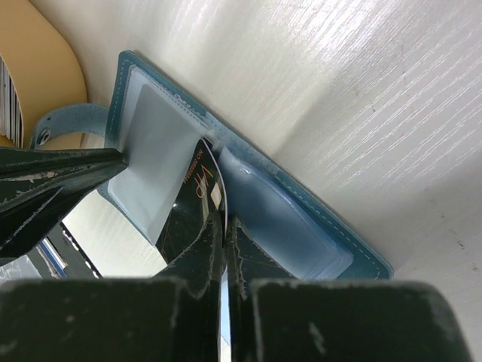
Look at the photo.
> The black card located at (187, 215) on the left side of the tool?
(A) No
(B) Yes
(B) Yes
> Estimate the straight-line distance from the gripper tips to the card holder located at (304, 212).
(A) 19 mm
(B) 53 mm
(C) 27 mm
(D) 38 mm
(D) 38 mm
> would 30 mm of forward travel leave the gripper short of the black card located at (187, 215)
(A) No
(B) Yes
(A) No
